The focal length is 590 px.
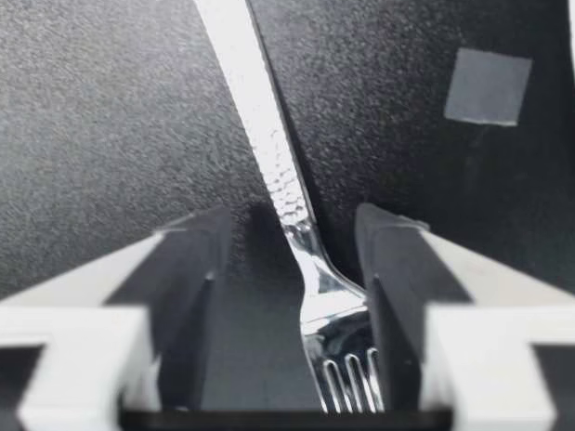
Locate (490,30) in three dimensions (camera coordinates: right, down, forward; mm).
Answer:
(46, -42, 135)

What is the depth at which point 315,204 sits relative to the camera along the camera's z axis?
0.150m

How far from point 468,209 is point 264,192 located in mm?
51

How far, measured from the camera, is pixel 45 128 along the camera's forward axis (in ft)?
0.502

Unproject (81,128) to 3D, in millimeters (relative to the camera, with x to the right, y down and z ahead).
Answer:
(-53, -22, 151)

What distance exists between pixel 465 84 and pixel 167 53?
0.071m

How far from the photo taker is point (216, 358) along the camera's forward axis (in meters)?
0.164

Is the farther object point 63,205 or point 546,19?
point 63,205

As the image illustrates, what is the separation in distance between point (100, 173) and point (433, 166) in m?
0.085

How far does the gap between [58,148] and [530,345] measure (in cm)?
12.9

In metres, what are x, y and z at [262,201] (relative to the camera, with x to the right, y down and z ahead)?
(-0.006, -0.004, 0.150)

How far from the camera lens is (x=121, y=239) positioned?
15.9cm

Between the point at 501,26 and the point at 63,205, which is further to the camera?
the point at 63,205

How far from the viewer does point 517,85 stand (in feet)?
0.451

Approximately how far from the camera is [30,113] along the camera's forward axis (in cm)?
15.3

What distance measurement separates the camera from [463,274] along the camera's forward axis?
3.19 inches

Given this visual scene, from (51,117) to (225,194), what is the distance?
49 mm

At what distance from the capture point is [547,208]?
143 mm

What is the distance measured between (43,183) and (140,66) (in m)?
0.042

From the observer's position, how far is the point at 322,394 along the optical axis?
0.155m
